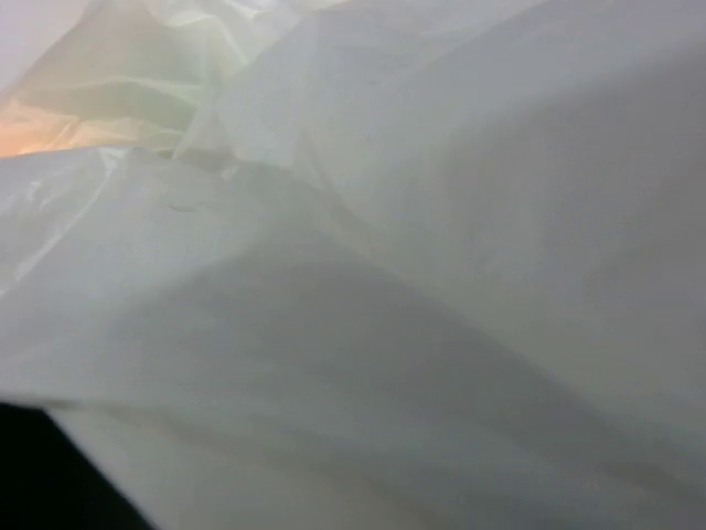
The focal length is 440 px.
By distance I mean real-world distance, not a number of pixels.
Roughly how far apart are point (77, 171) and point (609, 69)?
40.2 cm

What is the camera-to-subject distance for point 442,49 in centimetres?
33.9

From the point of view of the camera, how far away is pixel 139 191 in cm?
31.8

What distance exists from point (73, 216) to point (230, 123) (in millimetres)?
135

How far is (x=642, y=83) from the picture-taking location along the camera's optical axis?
31.3cm

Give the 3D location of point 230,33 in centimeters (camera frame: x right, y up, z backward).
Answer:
(-9.5, 18.4, -34.6)

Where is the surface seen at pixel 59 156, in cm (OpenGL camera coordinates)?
(-21.4, 7.9, -31.7)

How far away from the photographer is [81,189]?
31.8 cm

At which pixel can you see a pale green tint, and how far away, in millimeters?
[153,77], 350 millimeters

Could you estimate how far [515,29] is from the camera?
33.7 cm

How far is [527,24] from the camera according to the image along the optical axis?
0.337 metres

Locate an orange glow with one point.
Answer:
(28,129)

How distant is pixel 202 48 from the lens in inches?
13.73

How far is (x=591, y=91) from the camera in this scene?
315 millimetres

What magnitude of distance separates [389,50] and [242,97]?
0.123m

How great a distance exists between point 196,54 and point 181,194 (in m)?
0.123
